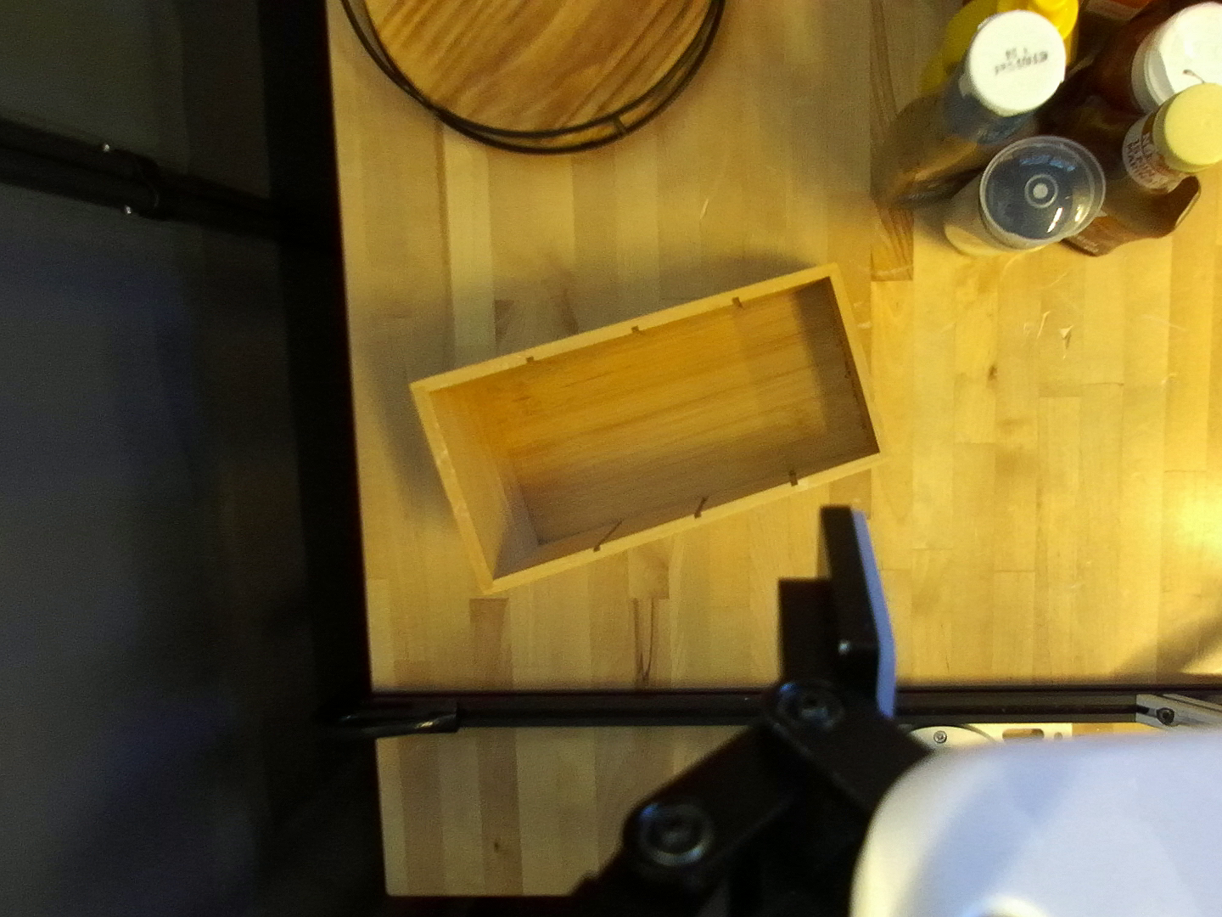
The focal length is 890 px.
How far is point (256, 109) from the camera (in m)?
0.769
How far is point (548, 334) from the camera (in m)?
0.605
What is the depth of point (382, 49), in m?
0.558
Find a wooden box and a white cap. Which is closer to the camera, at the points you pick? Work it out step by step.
Wooden box: at (649, 424), depth ~ 60.2 cm
White cap: at (1017, 49), depth ~ 37.5 cm
Compare the depths: 37.5 < 60.2
Closer: white cap
